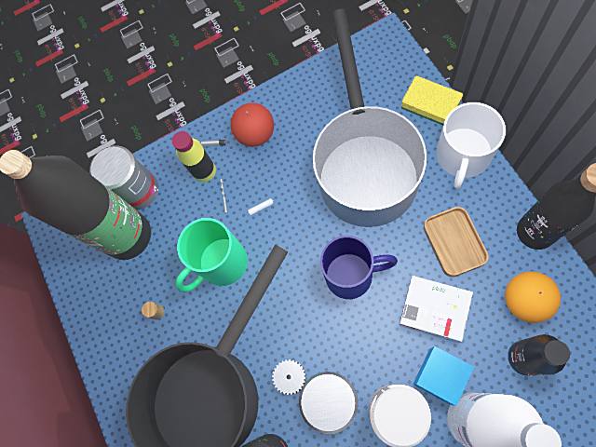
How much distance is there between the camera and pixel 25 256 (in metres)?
0.97

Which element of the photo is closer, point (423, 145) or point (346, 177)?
point (423, 145)

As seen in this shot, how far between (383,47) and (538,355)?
58.3 cm

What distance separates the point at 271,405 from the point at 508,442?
1.212 feet

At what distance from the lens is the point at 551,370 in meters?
0.66

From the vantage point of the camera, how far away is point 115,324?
85.3cm

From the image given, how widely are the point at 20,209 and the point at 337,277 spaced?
1.46 meters

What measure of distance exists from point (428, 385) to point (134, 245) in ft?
1.65

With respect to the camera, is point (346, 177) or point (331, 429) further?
point (346, 177)

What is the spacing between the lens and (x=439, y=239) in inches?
32.59

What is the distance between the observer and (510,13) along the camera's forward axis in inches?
39.09

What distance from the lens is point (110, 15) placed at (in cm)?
205.0

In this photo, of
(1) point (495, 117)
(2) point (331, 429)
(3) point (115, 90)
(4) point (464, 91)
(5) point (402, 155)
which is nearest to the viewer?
(2) point (331, 429)

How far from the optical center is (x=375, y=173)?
2.862ft

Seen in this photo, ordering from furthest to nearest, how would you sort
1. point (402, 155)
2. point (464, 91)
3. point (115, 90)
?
1. point (115, 90)
2. point (464, 91)
3. point (402, 155)

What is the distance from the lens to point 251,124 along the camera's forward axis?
2.811 feet

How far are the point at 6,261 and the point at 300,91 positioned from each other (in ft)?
1.93

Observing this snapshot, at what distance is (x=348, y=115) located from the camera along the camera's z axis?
0.82 meters

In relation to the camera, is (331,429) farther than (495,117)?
No

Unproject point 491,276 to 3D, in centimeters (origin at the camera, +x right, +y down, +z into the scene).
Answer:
(29.8, 8.1, 80.5)

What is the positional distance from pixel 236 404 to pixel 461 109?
571mm

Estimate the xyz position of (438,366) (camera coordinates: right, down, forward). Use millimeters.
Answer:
(194, 197, 720)

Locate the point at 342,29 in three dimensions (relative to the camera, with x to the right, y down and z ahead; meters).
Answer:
(0.070, -0.308, 0.828)
